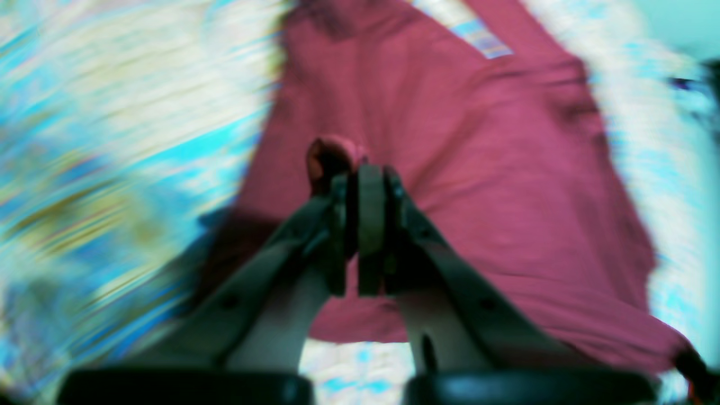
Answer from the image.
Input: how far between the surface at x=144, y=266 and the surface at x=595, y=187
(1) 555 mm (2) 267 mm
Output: (1) 555 mm
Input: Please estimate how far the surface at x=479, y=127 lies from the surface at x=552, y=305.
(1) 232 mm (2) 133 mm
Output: (1) 232 mm
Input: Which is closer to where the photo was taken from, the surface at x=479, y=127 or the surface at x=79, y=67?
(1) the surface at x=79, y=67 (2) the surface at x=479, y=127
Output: (1) the surface at x=79, y=67
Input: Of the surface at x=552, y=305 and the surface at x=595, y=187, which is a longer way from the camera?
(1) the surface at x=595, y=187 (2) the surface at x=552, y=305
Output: (1) the surface at x=595, y=187
